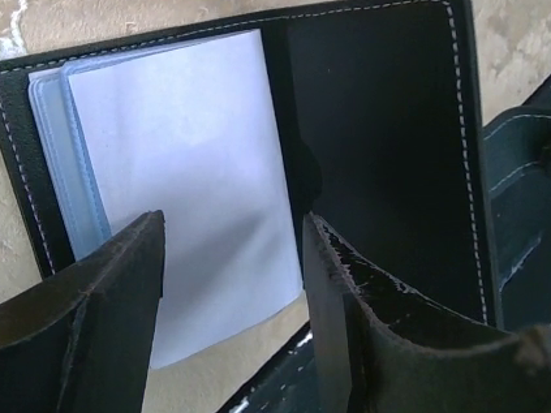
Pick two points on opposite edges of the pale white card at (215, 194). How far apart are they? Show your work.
Real span ≈ 5.9 cm
Opposite edges: (109, 222), (284, 177)
Span in the image = √((284 - 109)² + (222 - 177)²) = 181 px
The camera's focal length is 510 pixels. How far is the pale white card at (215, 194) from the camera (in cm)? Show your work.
Depth = focal length · real span / span in the image = 510 · 5.9 / 181 = 16.6 cm
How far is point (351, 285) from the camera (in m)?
0.09
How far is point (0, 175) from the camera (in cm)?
14.1
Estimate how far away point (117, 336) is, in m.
0.10
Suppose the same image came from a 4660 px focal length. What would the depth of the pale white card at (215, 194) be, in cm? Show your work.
Depth = focal length · real span / span in the image = 4660 · 5.9 / 181 = 151.9 cm
